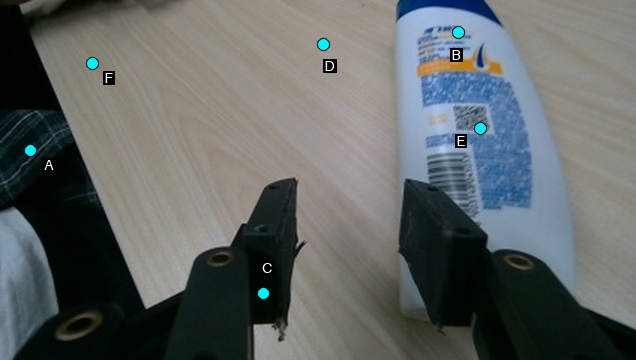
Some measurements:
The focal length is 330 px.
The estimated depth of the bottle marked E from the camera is 123 mm.
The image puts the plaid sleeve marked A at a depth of 266 mm.
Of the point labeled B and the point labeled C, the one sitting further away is the point labeled B.
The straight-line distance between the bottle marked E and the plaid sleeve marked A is 330 mm.
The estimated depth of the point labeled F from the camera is 283 mm.
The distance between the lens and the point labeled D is 224 mm.
